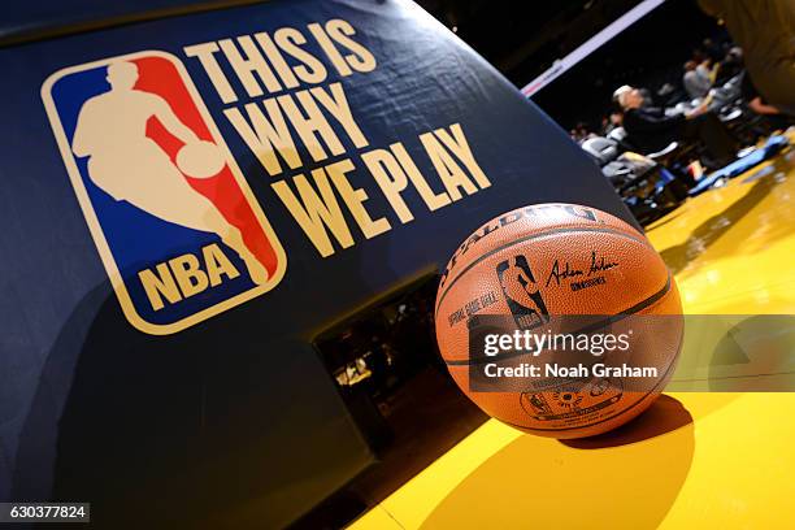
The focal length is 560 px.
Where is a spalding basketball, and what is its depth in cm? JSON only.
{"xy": [550, 287], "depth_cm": 52.3}
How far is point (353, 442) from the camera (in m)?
0.658
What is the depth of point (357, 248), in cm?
75.5
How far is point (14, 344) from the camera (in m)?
0.588
